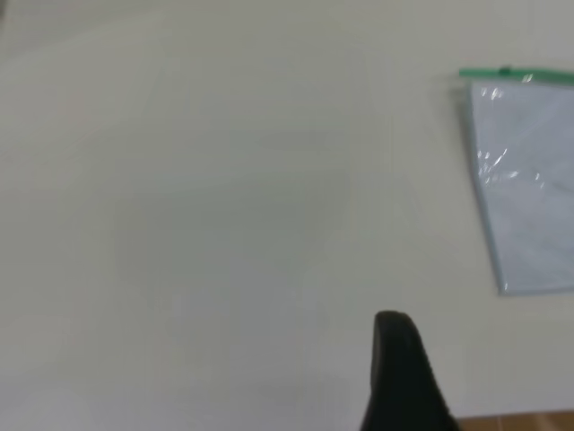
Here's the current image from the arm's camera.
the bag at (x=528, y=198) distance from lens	535 millimetres.
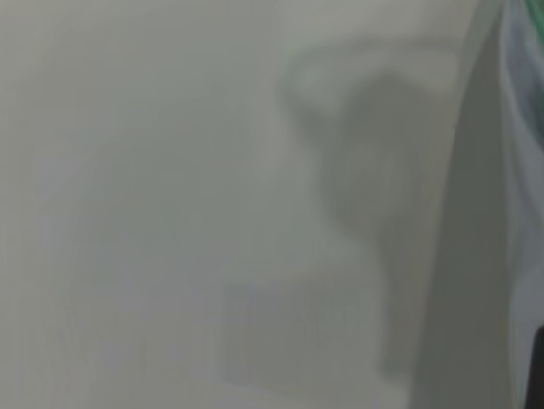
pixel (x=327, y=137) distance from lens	278 millimetres.
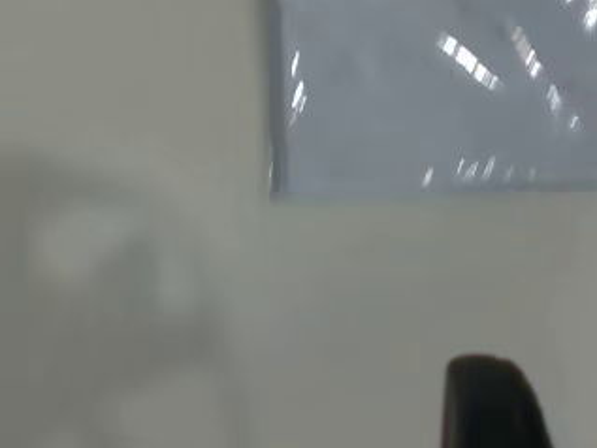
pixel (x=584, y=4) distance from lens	569 millimetres.
